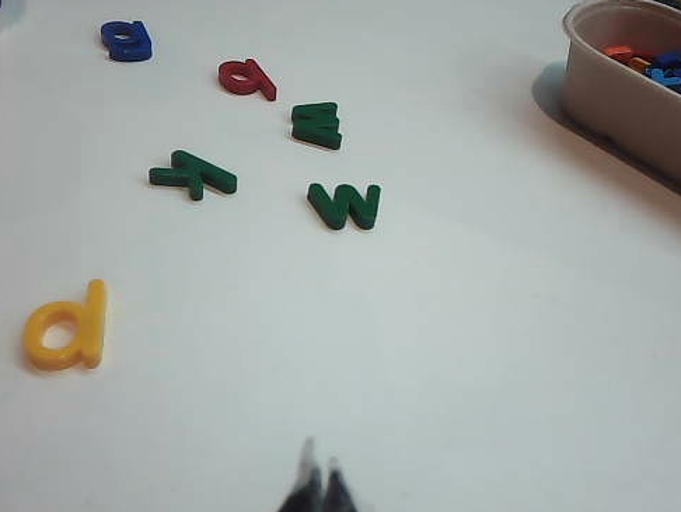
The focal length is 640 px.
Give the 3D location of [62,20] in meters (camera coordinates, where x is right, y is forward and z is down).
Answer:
(-0.147, 0.345, -0.125)

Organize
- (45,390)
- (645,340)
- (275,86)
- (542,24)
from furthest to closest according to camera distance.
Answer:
1. (542,24)
2. (275,86)
3. (645,340)
4. (45,390)

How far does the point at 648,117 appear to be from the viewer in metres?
0.317

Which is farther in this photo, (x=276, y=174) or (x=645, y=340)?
(x=276, y=174)

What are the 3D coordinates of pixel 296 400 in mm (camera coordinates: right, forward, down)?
(-14, 210, 47)

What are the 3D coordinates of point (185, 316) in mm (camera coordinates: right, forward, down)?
(-54, 227, 21)

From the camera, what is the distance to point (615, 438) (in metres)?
0.218

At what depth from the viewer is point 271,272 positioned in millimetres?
246

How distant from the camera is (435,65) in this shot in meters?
0.380

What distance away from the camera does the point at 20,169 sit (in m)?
0.264

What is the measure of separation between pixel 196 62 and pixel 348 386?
0.675 feet

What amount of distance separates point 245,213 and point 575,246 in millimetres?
148

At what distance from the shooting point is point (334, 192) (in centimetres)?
27.6

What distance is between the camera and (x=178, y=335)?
0.221 metres

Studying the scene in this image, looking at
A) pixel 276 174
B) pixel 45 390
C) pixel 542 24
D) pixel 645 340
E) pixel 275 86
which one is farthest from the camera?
pixel 542 24

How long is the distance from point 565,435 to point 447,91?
0.213 metres

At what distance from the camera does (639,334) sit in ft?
0.832

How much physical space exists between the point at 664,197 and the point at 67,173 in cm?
28.5

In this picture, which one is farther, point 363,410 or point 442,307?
point 442,307

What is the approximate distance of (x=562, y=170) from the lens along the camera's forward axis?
12.78 inches

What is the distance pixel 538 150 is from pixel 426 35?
0.122 meters

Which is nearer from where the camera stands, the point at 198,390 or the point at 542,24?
the point at 198,390

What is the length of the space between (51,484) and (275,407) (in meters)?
0.065
